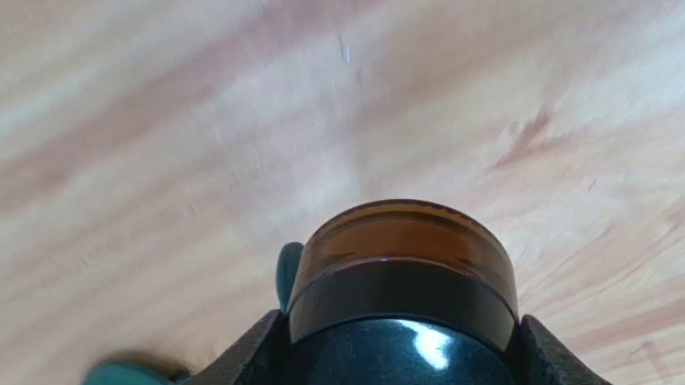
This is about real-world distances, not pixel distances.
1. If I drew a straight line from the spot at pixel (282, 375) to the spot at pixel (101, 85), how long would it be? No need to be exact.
0.14 m
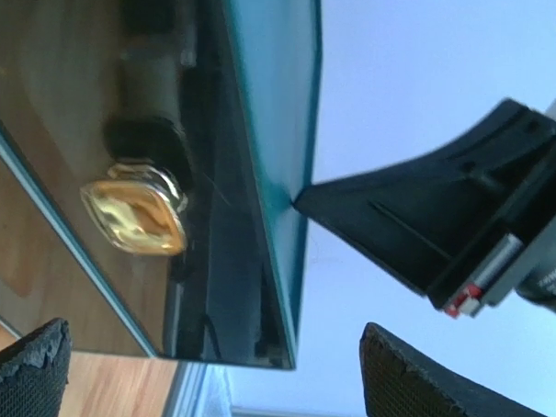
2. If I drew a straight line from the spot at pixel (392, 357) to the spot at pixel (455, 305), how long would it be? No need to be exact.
0.18 m
